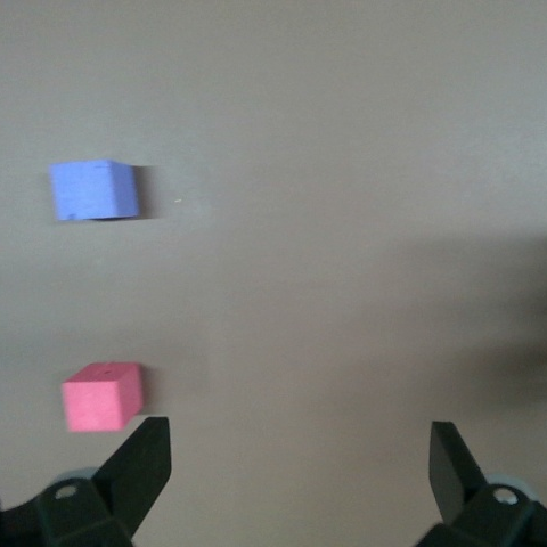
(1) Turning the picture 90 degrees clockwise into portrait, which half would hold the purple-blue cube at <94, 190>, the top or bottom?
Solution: Top.
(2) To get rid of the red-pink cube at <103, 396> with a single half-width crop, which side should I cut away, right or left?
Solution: Left.
